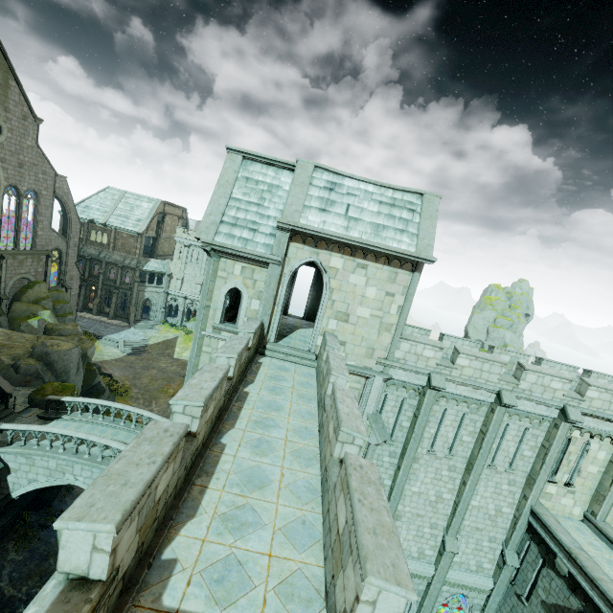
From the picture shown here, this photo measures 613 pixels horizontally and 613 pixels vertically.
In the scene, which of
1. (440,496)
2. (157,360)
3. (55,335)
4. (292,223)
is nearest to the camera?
(292,223)

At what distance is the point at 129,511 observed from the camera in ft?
11.8

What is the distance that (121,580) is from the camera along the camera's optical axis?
3.89 m

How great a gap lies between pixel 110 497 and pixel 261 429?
4923mm

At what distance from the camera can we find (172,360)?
43.3m

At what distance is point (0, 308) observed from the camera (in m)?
30.5

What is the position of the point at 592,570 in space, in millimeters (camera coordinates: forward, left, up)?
(12148, -11332, -10459)

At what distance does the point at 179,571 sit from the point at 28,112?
44582mm

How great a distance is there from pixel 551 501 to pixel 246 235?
66.6 feet

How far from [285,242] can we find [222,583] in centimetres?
1103

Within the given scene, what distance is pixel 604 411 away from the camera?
1468 cm

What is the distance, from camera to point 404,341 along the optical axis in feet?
46.8

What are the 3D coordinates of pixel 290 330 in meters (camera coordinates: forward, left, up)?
(17.53, 0.90, -1.40)

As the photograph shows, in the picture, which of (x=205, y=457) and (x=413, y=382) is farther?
(x=413, y=382)

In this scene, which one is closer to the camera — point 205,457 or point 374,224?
point 205,457

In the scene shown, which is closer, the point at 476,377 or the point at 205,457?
the point at 205,457

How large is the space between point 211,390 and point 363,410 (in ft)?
32.4

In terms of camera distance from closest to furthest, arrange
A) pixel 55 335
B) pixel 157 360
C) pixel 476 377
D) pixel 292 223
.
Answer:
pixel 292 223 < pixel 476 377 < pixel 55 335 < pixel 157 360

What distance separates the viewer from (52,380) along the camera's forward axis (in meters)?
22.8

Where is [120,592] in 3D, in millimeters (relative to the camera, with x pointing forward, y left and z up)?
(3963, 2409, -3697)

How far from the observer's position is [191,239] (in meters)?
51.2

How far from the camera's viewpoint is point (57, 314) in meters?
36.9

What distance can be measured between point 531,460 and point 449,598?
889 cm
